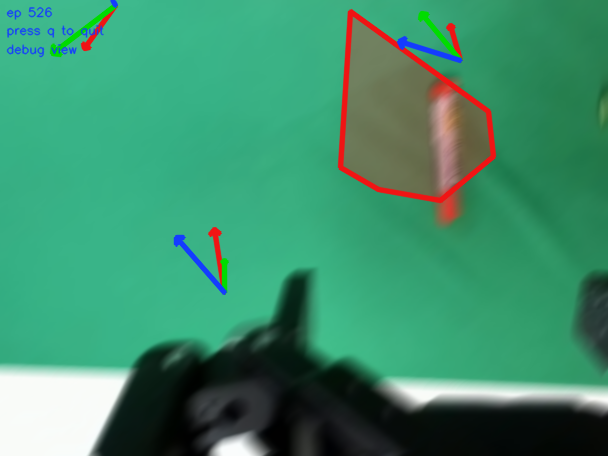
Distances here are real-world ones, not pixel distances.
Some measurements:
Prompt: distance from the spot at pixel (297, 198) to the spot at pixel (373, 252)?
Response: 9.7 centimetres

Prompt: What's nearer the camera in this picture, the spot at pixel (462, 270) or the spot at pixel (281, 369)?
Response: the spot at pixel (281, 369)

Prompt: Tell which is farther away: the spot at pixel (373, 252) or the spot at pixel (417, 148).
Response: the spot at pixel (373, 252)

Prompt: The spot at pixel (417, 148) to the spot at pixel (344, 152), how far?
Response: 6.4 centimetres

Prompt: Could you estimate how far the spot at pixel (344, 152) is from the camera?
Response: 43.4 centimetres

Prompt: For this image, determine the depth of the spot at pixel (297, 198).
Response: 46.6 centimetres

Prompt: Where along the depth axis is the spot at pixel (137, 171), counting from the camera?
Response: 46.5 centimetres

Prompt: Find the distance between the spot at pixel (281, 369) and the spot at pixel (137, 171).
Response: 39.6 centimetres

